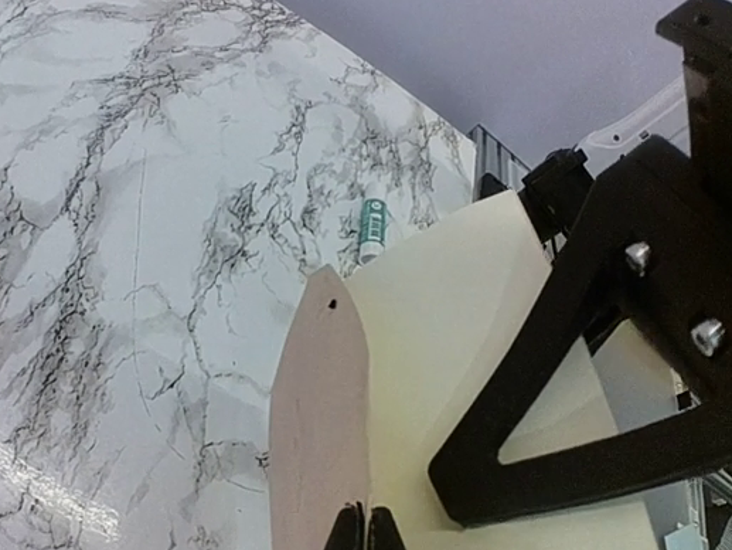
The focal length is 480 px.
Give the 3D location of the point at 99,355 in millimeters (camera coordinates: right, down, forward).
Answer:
(-144, 43, 229)

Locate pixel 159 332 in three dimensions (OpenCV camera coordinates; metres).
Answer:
(-0.119, 0.033, 0.256)

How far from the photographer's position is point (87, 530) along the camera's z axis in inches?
7.15

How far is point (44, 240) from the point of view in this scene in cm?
23.7

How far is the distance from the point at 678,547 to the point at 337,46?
30.44 inches

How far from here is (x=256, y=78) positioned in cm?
42.1

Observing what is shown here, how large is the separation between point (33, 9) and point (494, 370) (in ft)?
1.482

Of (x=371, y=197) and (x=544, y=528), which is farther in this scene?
(x=371, y=197)

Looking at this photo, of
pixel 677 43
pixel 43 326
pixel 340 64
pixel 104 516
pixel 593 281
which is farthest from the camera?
pixel 340 64

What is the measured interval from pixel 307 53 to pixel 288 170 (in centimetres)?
19.8

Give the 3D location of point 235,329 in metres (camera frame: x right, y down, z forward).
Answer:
(-0.080, 0.034, 0.287)

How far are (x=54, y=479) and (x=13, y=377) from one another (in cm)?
5.6

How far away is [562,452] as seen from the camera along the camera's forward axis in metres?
0.082

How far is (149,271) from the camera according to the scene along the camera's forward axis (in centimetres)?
27.1

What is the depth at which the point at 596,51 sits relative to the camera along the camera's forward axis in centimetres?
54.1

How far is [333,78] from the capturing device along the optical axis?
0.497m

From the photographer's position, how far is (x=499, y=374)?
0.314 feet

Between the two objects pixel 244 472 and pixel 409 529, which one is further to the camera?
pixel 244 472

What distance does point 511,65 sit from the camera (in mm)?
588

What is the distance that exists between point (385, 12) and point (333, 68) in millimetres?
139

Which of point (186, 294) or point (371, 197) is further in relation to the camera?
point (371, 197)

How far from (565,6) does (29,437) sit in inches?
26.65

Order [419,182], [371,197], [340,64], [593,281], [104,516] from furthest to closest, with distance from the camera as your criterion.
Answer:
1. [340,64]
2. [419,182]
3. [371,197]
4. [104,516]
5. [593,281]
